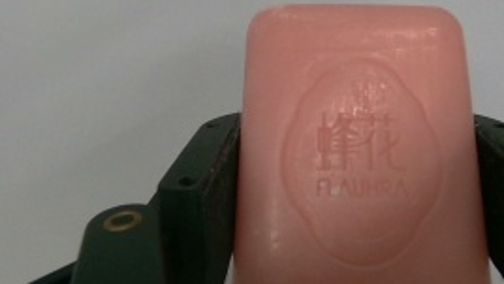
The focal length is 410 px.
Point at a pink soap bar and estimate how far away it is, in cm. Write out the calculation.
Pixel: (362, 256)
Endpoints: (239, 175), (476, 175)
Span in pixels = 476 - 239 = 237 px
Actual span ~ 4.8 cm
Depth = focal length * actual span / span in pixels = 410 * 4.8 / 237 = 8.3 cm
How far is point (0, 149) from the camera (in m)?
0.141
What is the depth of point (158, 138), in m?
0.145
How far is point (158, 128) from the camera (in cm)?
14.7
